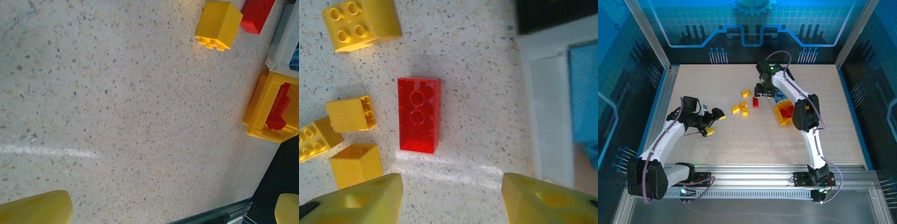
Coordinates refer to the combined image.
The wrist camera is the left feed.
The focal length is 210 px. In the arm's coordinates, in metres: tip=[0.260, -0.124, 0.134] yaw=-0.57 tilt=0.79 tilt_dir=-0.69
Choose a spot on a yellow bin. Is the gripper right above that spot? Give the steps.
Yellow bin: at (256, 112)
Spot straight below the gripper: (66, 111)
Offset right in the image ≈ 0.304 m
Offset up in the image ≈ -0.102 m
Image right, in the arm's axes = (cos(yaw), sin(yaw)) = (cos(-0.57), sin(-0.57)) = (0.842, -0.540)
Image up, in the arm's axes = (-sin(yaw), cos(yaw)) = (0.540, 0.842)
Move = offset right · image right + offset up · image up = 0.304 · (0.842, -0.540) + (-0.102) · (0.540, 0.842) = (0.201, -0.250) m
New position = tip + move = (0.260, -0.124) + (0.201, -0.250) = (0.461, -0.374) m
Length of the move = √(0.201² + (-0.250)²) = 0.321 m
Lined up (within 0.02 m)? 0.321 ≥ 0.02, so no
